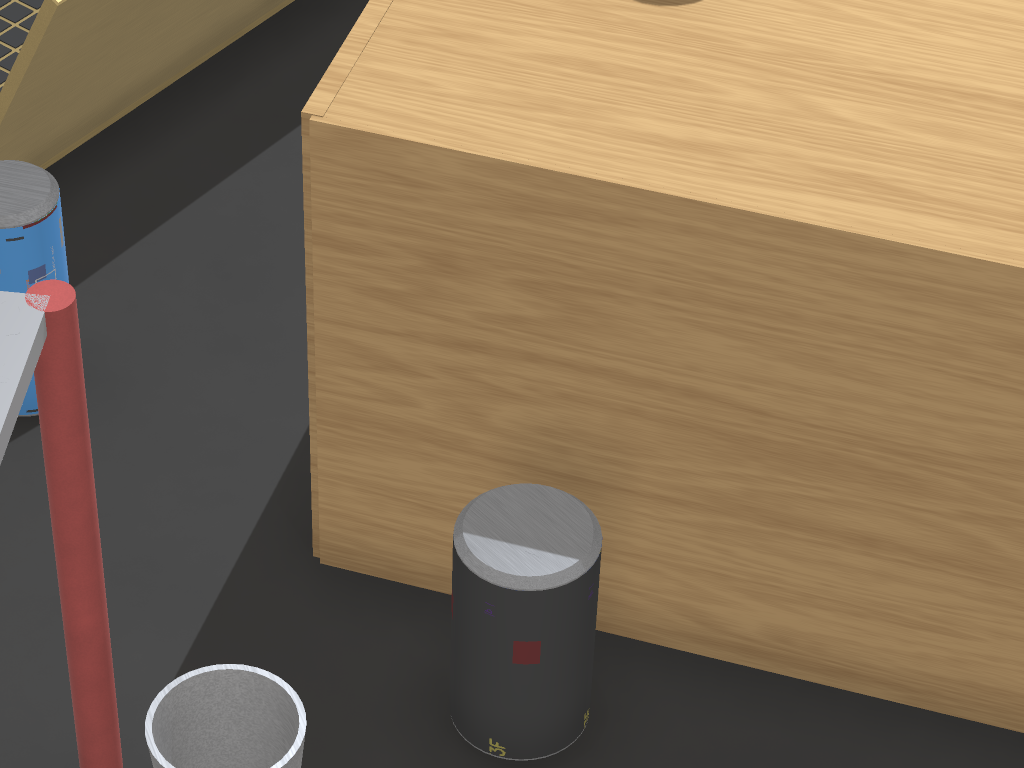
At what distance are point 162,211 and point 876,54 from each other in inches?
19.59

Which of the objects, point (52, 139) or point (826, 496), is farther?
point (52, 139)

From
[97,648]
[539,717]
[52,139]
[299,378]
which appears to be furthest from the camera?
[52,139]

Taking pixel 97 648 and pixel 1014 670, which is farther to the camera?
pixel 1014 670

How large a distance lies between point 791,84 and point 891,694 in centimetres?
30.0

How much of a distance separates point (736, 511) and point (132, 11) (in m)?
0.458

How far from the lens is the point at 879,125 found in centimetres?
118.6

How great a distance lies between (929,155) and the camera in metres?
1.171

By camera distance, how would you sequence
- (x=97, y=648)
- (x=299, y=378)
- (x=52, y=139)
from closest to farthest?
(x=97, y=648) < (x=299, y=378) < (x=52, y=139)

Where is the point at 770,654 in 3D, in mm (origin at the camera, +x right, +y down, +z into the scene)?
(123, 129, 1307)

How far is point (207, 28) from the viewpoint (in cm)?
162.1

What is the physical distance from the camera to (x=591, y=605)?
121.9 cm

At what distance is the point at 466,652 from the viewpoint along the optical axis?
1233mm

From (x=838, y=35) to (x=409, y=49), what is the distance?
0.637ft

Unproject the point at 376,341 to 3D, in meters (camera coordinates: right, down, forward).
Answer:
(-0.062, -0.019, 1.250)

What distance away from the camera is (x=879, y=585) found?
1.256m

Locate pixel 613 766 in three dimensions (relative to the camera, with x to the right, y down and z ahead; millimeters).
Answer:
(47, 177, 1268)

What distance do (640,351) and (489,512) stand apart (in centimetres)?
9.8

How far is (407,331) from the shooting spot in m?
1.240

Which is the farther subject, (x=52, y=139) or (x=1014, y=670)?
(x=52, y=139)

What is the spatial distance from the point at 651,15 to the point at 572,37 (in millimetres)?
41

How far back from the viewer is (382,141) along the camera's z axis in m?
1.173

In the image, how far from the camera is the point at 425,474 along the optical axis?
129.7 cm
